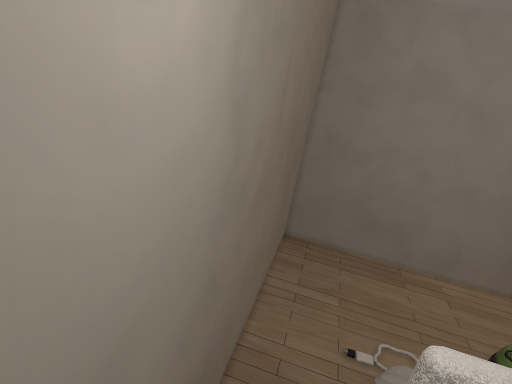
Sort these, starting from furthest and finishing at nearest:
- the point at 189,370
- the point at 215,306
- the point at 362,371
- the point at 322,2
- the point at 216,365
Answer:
the point at 362,371
the point at 322,2
the point at 216,365
the point at 215,306
the point at 189,370

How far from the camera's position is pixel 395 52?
282.1cm

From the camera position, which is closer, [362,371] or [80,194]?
[80,194]

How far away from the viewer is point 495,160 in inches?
112.70

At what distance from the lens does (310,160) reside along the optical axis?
331.1 centimetres

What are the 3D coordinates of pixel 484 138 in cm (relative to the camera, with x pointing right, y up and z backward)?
(208.4, 48.8, -283.5)

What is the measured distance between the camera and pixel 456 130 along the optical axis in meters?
2.874

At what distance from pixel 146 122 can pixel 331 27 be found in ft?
9.473

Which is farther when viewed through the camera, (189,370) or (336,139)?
(336,139)

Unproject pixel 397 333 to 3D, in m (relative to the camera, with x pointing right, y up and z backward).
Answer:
(1.095, -1.095, -2.405)

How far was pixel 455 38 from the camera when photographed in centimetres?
267.5

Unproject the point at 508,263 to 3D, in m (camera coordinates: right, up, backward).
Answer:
(2.512, -0.711, -3.092)

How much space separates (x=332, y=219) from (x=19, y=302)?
3.309 meters

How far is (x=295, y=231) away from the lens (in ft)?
11.802

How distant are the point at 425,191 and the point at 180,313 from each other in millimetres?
2982

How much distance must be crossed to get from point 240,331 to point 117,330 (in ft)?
5.647

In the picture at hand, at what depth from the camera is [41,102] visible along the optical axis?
0.287 m

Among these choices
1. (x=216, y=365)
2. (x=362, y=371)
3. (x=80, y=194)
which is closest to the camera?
(x=80, y=194)

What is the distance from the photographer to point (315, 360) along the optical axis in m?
2.029

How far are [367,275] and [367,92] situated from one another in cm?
179.5

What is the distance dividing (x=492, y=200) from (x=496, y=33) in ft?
4.834

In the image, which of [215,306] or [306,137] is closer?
[215,306]

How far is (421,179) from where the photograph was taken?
3077 mm
